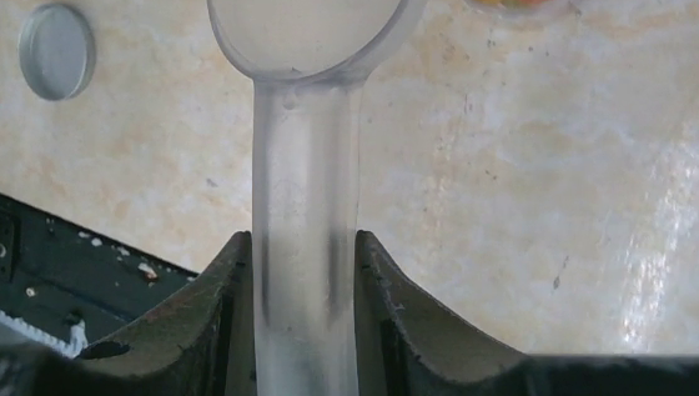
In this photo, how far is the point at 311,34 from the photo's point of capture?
128 millimetres

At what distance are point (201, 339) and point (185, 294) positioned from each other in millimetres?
22

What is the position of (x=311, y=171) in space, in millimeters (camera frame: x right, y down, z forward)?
(-9, -6, 129)

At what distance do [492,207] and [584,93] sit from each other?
8.9cm

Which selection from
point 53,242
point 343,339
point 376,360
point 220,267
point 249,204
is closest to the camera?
point 376,360

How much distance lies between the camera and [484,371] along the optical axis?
63 millimetres

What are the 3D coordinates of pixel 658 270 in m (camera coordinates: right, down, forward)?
(0.181, 0.042, 0.326)

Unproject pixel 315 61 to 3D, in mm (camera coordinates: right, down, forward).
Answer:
(-8, -33, 128)

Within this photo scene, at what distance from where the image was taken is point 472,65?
1.129 feet

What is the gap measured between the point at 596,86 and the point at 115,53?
1.220ft

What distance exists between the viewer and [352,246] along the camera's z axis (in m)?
0.137

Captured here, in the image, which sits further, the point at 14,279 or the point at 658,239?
the point at 14,279

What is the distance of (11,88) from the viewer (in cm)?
49.7

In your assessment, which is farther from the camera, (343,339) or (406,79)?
(406,79)

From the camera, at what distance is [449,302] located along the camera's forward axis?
0.375 meters

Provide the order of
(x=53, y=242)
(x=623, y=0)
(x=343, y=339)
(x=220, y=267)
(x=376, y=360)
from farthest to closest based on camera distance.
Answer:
(x=53, y=242)
(x=623, y=0)
(x=343, y=339)
(x=220, y=267)
(x=376, y=360)

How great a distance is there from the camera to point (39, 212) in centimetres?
50.9

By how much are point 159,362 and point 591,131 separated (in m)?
0.317

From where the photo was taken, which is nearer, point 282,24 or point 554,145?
point 282,24

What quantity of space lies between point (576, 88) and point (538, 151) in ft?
0.143

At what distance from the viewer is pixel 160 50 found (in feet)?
1.403

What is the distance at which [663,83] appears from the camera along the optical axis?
309mm

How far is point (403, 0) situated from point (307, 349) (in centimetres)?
8.8
